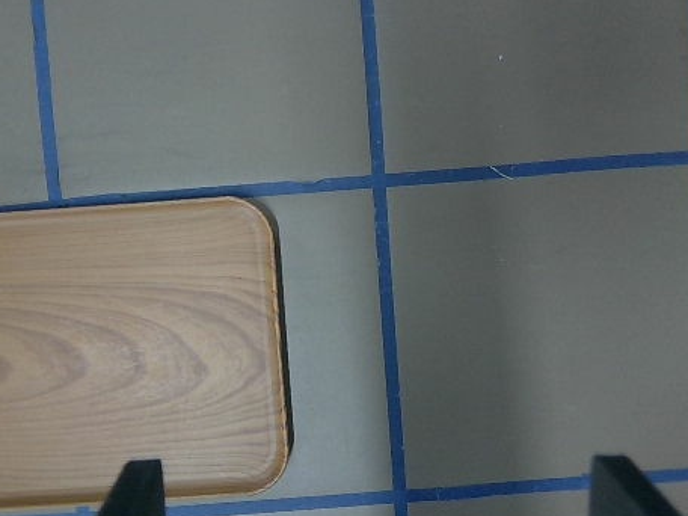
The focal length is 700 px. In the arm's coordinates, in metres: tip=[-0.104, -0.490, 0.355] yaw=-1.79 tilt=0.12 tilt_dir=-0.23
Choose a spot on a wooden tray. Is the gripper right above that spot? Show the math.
Wooden tray: at (53, 346)
Where the gripper would land: (338, 302)
Offset right in the image ≈ -0.217 m
Offset up in the image ≈ -0.030 m
Image right, in the arm's axes = (cos(yaw), sin(yaw)) = (cos(-1.79), sin(-1.79)) = (-0.217, -0.976)
Image up, in the arm's axes = (-sin(yaw), cos(yaw)) = (0.976, -0.217)
Move = offset right * image right + offset up * image up = -0.217 * (-0.217, -0.976) + (-0.030) * (0.976, -0.217) = (0.018, 0.218) m
New position = tip + move = (-0.104, -0.490) + (0.018, 0.218) = (-0.086, -0.272) m
Length of the move = sqrt(0.018^2 + 0.218^2) = 0.219 m
Lined up (within 0.02 m)? 0.219 >= 0.02, so no
